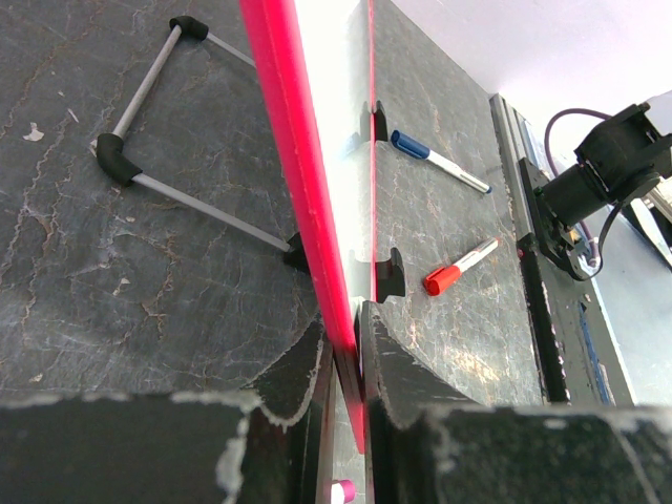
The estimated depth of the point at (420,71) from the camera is 575 mm.
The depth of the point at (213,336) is 197 mm.
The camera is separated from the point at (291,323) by 227 mm.
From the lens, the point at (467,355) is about 302 mm away.
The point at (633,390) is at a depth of 444 mm.
